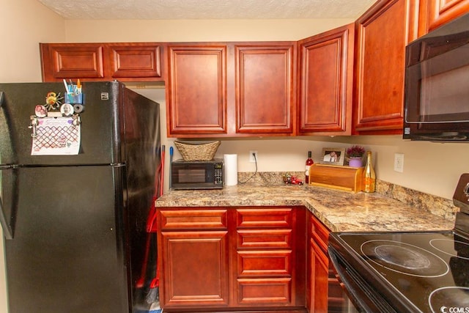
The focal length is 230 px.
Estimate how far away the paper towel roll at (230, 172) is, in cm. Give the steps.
Endpoints: (230, 154), (230, 186)
Physical span ≈ 29.1 cm
Span in the image = 186 − 154 = 32 px
Distance from the camera = focal length × physical span / span in the image = 230 × 29.1 / 32 = 209.2 cm
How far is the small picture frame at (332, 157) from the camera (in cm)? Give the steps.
Endpoints: (322, 156), (344, 156)
Physical span ≈ 20.2 cm
Span in the image = 344 − 322 = 22 px
Distance from the camera = focal length × physical span / span in the image = 230 × 20.2 / 22 = 211.2 cm
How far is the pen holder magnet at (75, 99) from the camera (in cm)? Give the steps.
Endpoints: (64, 98), (83, 98)
Physical span ≈ 11.0 cm
Span in the image = 83 − 64 = 19 px
Distance from the camera = focal length × physical span / span in the image = 230 × 11.0 / 19 = 133.2 cm
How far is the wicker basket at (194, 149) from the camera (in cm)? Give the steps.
Endpoints: (173, 143), (220, 143)
Physical span ≈ 39.6 cm
Span in the image = 220 − 173 = 47 px
Distance from the camera = focal length × physical span / span in the image = 230 × 39.6 / 47 = 193.8 cm
